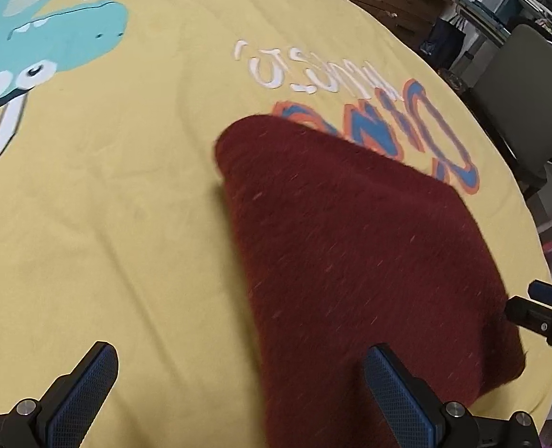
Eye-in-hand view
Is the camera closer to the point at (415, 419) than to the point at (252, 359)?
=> yes
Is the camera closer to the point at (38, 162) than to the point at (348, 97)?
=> yes
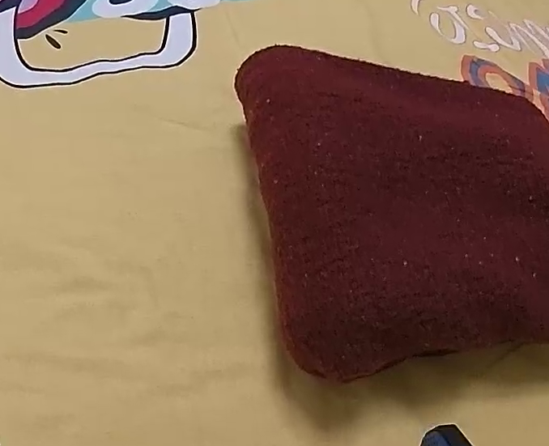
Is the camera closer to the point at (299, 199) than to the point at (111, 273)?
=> yes
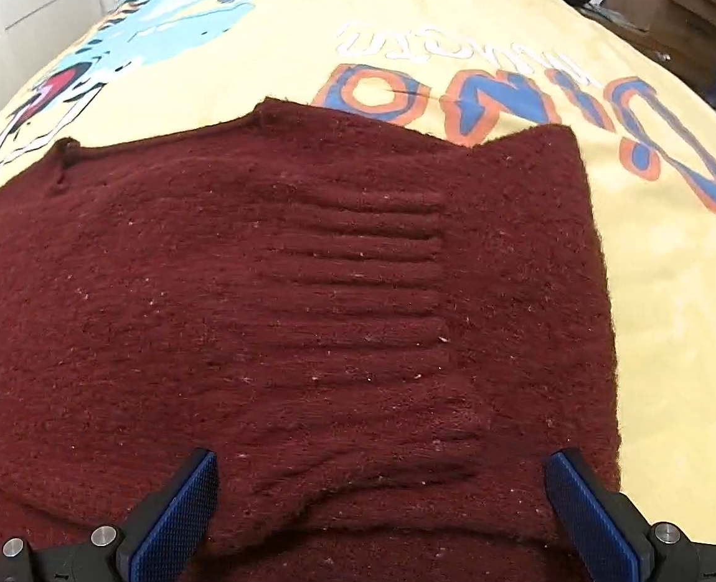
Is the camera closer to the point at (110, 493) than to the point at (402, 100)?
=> yes
